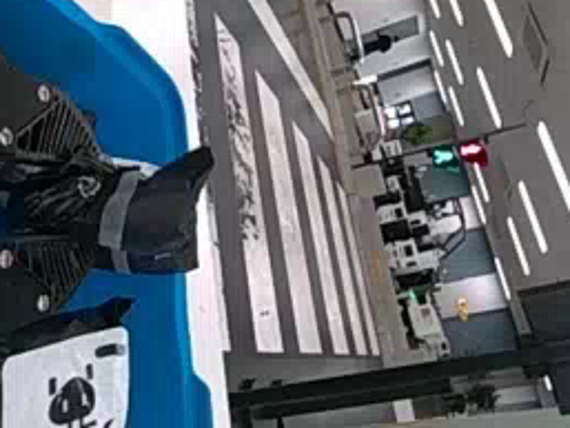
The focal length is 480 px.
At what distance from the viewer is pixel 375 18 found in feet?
27.222

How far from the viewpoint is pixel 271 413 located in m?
2.300

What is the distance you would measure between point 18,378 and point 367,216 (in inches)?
302.59

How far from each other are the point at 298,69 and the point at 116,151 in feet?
19.100

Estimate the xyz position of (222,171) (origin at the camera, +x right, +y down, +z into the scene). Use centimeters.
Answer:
(-35.2, -23.8, 268.0)

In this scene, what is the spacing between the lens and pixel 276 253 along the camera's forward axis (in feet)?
10.549

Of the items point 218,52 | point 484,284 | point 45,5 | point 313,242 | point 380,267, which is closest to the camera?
point 45,5

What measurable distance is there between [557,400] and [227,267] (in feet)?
4.874

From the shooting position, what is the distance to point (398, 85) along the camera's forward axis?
8545 millimetres

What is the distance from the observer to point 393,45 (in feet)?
27.527

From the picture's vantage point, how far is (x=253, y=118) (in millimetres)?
3486

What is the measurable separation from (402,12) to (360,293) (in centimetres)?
507.6

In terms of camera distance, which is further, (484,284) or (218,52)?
(484,284)

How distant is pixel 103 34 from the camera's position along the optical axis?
27.4 centimetres

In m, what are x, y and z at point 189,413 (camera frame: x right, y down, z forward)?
(-0.052, 0.109, 0.263)

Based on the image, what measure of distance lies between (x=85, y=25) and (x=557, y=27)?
18.543 ft

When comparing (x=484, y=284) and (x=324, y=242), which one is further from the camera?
(x=484, y=284)

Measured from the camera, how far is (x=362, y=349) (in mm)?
5139

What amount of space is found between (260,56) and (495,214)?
7.156m

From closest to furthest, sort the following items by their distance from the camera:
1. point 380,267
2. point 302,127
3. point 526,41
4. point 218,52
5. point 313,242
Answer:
point 218,52 → point 313,242 → point 302,127 → point 526,41 → point 380,267

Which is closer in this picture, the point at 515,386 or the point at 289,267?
the point at 289,267

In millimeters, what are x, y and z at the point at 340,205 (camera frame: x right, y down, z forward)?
(686, -119, 6151)

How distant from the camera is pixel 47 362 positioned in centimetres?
19.6
